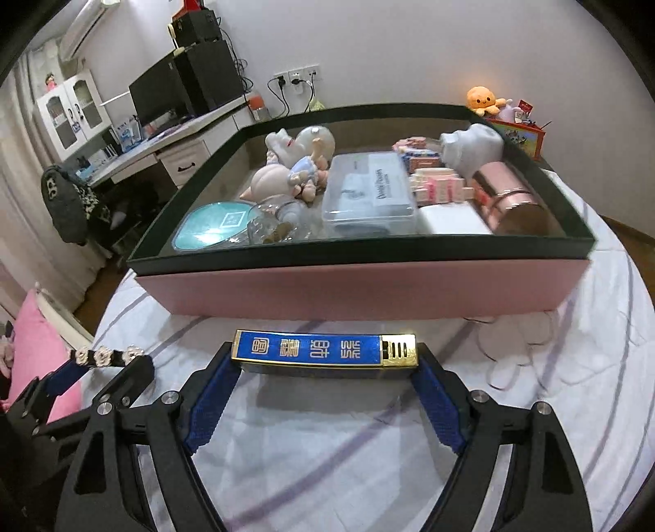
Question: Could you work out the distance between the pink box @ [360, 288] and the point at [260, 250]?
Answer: 0.048 m

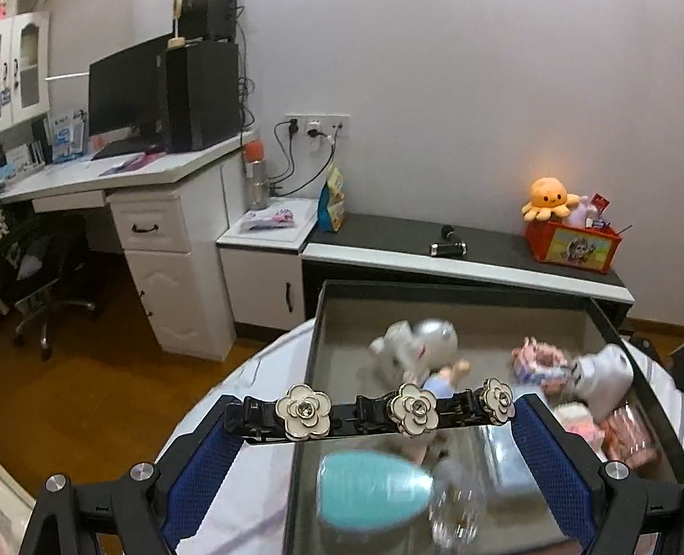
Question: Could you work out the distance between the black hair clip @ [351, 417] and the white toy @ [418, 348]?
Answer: 0.166 m

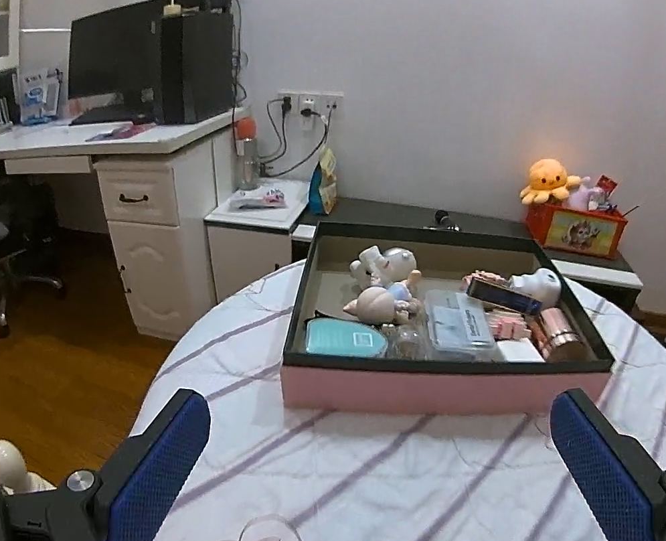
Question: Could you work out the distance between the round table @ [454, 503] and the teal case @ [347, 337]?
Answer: 0.161 m

